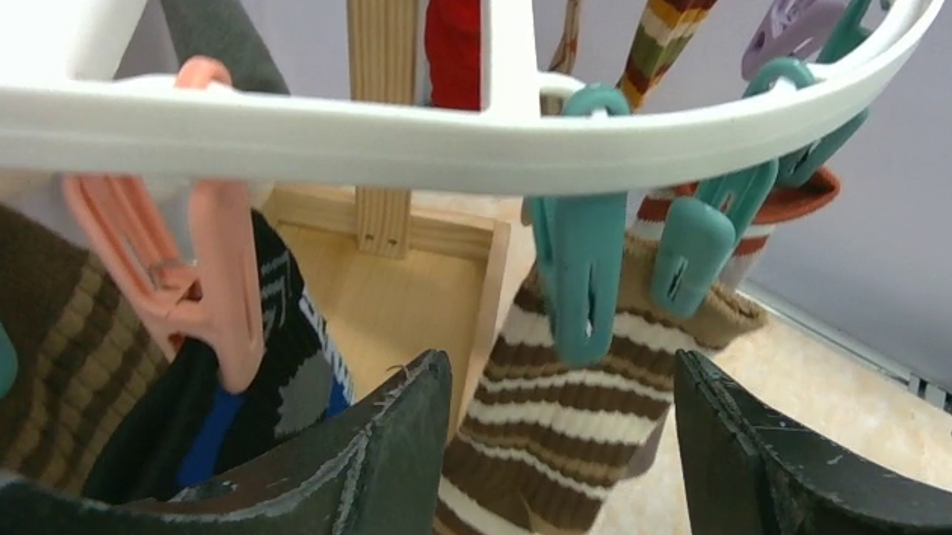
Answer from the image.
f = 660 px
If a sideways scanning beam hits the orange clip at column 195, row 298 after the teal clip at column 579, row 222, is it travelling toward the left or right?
Left.
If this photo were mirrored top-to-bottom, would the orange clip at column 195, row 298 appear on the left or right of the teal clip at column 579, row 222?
Left.
